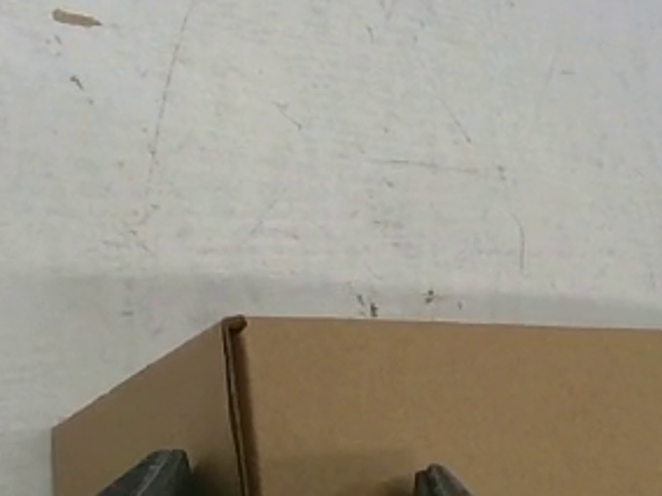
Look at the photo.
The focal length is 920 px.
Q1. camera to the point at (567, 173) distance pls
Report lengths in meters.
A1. 0.335 meters

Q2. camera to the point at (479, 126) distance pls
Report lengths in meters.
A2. 0.316 meters

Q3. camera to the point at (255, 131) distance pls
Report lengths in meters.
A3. 0.265 meters

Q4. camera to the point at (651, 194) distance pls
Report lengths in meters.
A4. 0.360 meters

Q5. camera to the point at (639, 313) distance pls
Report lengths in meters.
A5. 0.338 meters

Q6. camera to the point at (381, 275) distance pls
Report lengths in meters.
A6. 0.275 meters

